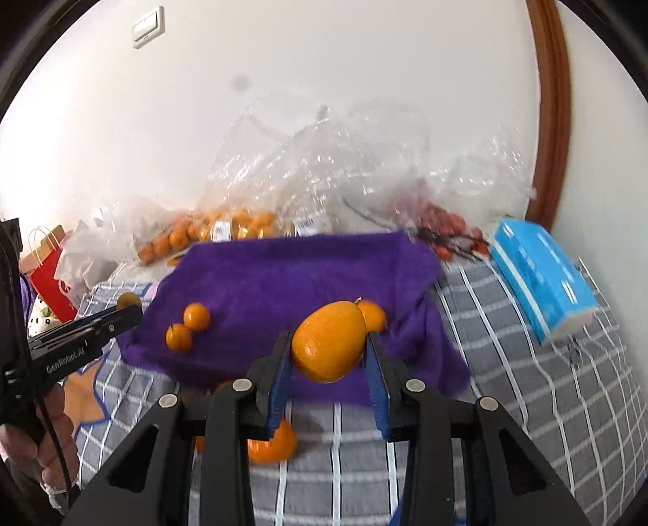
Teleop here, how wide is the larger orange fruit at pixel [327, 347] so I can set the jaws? 3.9 centimetres.
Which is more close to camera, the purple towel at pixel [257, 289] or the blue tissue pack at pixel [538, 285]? The blue tissue pack.
